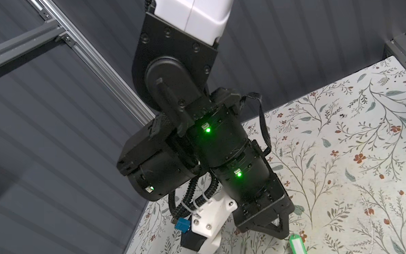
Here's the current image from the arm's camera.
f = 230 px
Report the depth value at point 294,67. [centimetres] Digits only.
62.5

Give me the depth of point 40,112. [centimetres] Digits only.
61.1

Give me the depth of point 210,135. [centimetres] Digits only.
22.7

